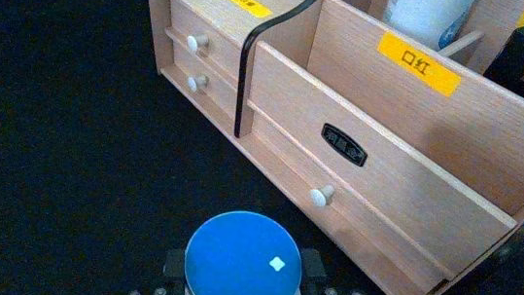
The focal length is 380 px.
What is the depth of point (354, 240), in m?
0.24
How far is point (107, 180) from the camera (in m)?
0.27
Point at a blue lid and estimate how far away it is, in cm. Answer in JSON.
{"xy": [241, 259], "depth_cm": 15.3}
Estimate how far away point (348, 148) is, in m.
0.21
